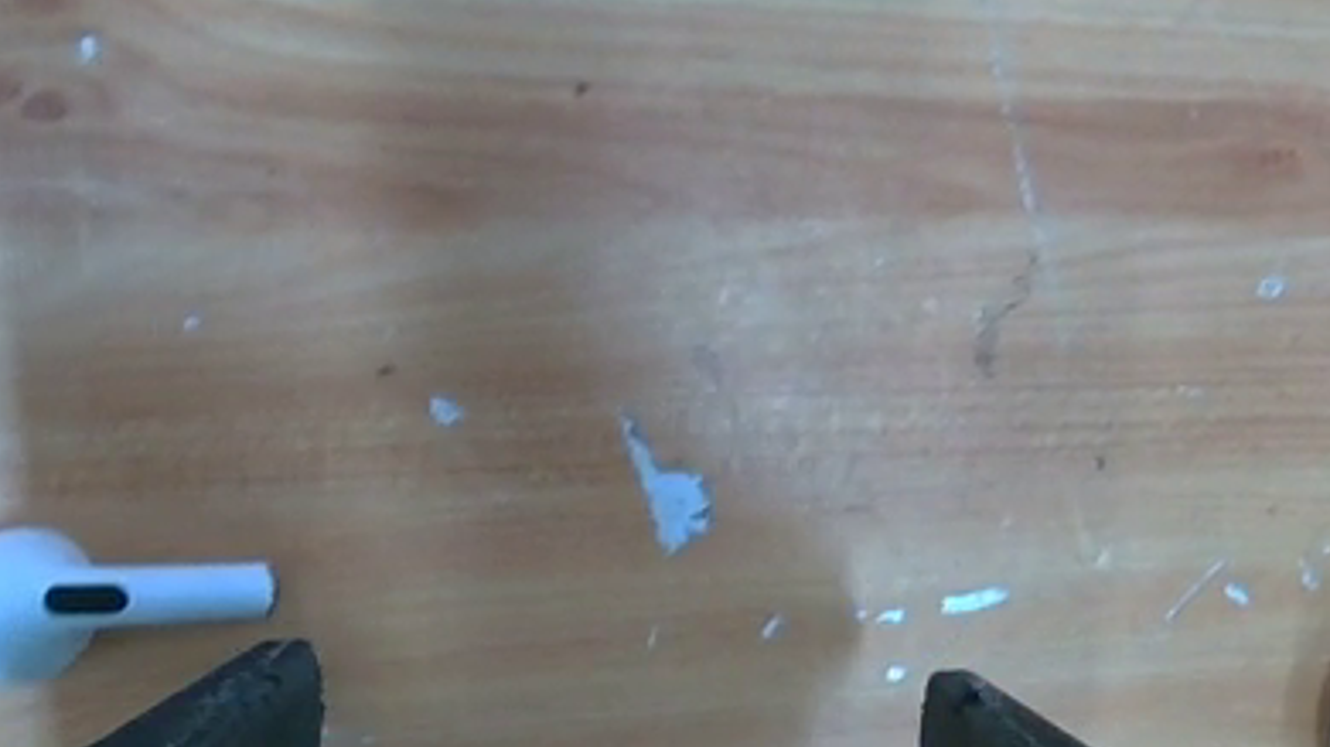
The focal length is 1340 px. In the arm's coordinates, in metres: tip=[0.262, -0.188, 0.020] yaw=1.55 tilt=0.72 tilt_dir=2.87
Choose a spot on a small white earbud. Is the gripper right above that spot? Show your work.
Small white earbud: pixel (28, 598)
Going straight down, the gripper lands at: (590, 667)
Gap right in the image ≈ -0.059 m
Gap up in the image ≈ 0.013 m
Image right, in the arm's axes = (cos(yaw), sin(yaw)) = (cos(1.55), sin(1.55)) = (0.021, 1.000)
Image up, in the arm's axes = (-sin(yaw), cos(yaw)) = (-1.000, 0.021)
Move = gap right · image right + gap up · image up = -0.059 · (0.021, 1.000) + 0.013 · (-1.000, 0.021) = (-0.014, -0.059) m
Target = tip + move = (0.262, -0.188) + (-0.014, -0.059) = (0.248, -0.247) m
Length of the move = √((-0.014)² + (-0.059)²) = 0.061 m
Lined up (within 0.02 m)? 0.061 ≥ 0.02, so no
